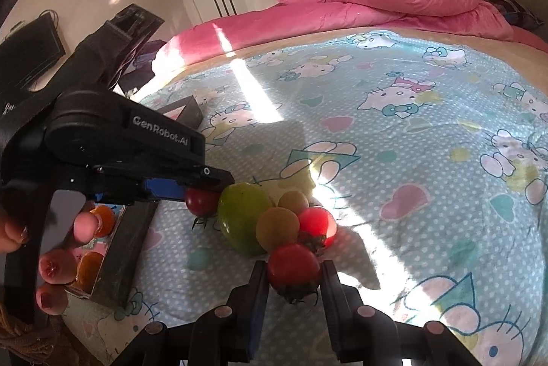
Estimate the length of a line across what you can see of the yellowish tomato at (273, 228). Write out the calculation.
Real span ~ 2.7 cm
Endpoints: (255, 237), (297, 218)
Span in pixels = sqrt((297 - 255)**2 + (237 - 218)**2) = 46 px
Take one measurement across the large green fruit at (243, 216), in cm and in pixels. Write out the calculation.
Real span ~ 4.8 cm
Endpoints: (238, 251), (248, 183)
Span in pixels = sqrt((248 - 238)**2 + (251 - 183)**2) = 69 px
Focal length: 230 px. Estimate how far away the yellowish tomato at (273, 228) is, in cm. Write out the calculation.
Depth = focal length * real span / span in pixels = 230 * 2.7 / 46 = 13.5 cm
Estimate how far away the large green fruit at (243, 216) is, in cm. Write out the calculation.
Depth = focal length * real span / span in pixels = 230 * 4.8 / 69 = 16.0 cm
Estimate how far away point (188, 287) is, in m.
0.152
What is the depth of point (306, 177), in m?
0.189
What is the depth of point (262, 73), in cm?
37.7
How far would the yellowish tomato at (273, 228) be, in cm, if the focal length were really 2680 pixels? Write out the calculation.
Depth = focal length * real span / span in pixels = 2680 * 2.7 / 46 = 157.3 cm
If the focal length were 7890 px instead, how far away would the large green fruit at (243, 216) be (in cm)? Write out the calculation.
Depth = focal length * real span / span in pixels = 7890 * 4.8 / 69 = 548.9 cm
